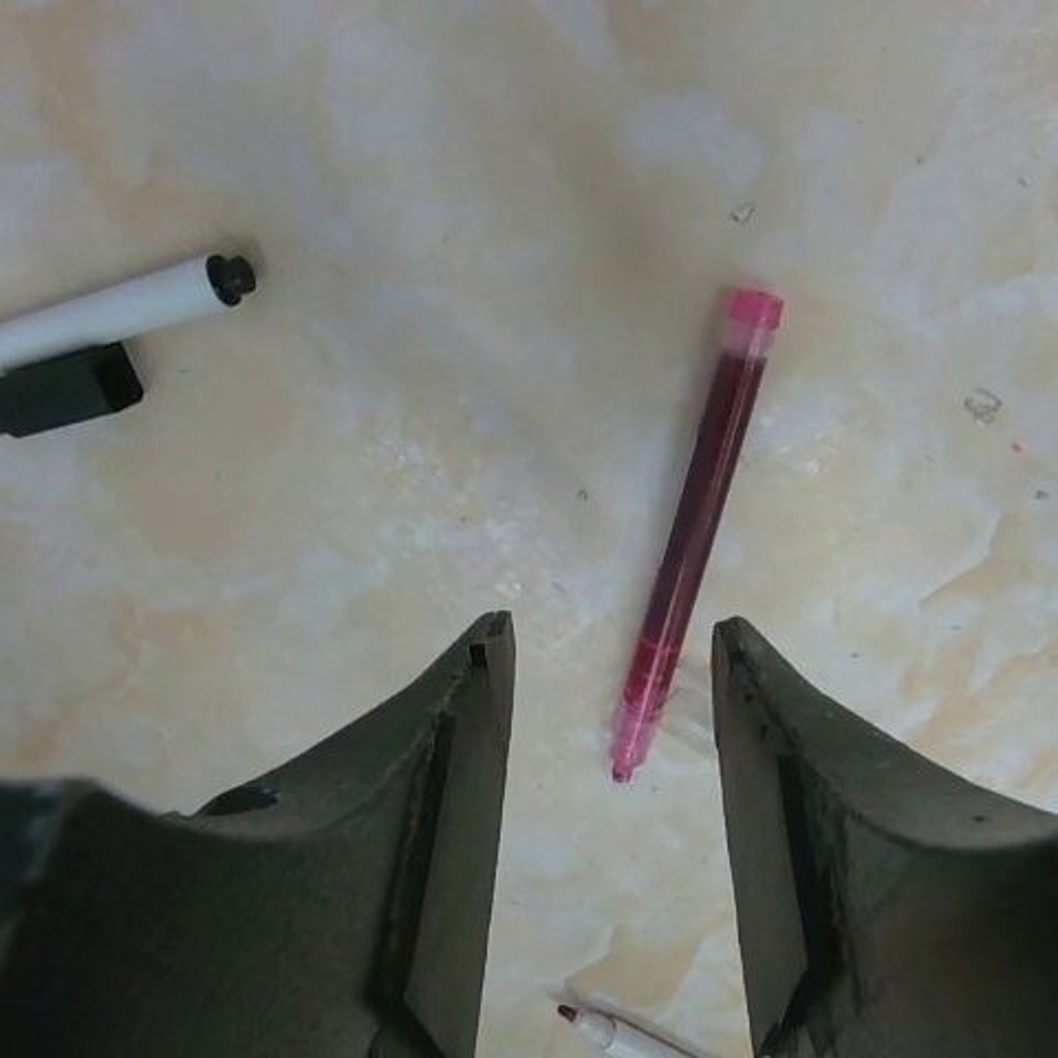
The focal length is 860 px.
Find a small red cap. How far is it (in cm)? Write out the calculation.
Pixel: (754, 307)
Edge pixels: (730, 302), (782, 315)
Size in the image = sqrt((782 - 730)^2 + (315 - 302)^2) = 54 px
True size: about 1.0 cm
Depth = focal length * true size / size in the image = 860 * 1.0 / 54 = 15.9 cm
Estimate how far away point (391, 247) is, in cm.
16.2
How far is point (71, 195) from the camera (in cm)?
16.0
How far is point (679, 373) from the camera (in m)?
0.17
